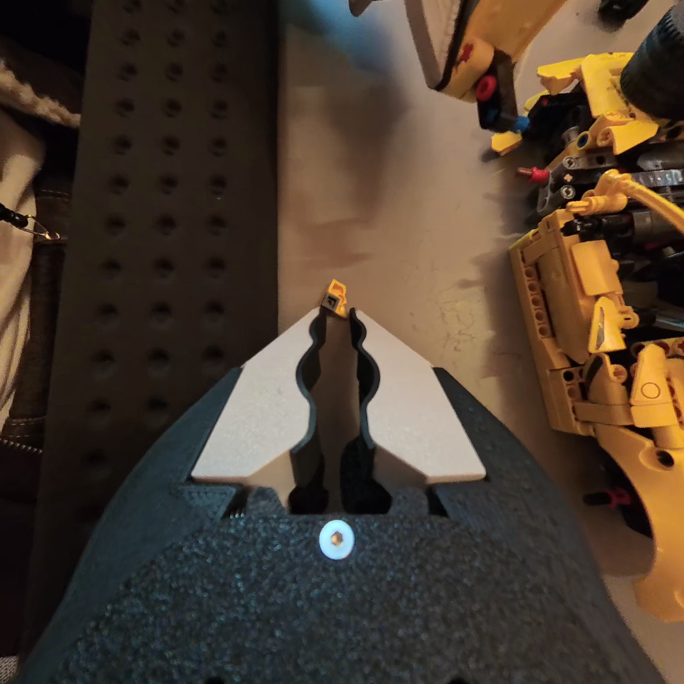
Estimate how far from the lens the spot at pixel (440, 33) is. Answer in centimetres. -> It's about 8.4 cm away.
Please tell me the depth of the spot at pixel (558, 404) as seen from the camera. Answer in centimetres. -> I'd estimate 14.4 cm.
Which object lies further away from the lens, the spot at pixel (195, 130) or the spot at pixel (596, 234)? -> That would be the spot at pixel (195, 130).
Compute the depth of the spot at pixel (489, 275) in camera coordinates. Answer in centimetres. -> Its depth is about 16.3 cm.
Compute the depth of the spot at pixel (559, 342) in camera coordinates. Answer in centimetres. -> 14.3 cm from the camera.
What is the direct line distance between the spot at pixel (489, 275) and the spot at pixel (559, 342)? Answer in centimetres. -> It comes to 5.0 cm.
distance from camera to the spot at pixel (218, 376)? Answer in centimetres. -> 12.9 cm.
